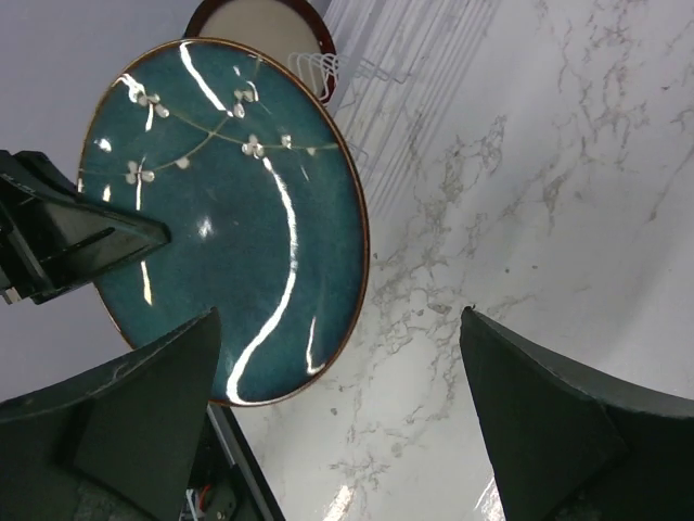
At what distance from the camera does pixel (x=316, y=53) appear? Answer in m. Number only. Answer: 0.565
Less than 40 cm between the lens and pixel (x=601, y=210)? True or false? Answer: true
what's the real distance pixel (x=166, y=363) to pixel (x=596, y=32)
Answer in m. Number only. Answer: 0.403
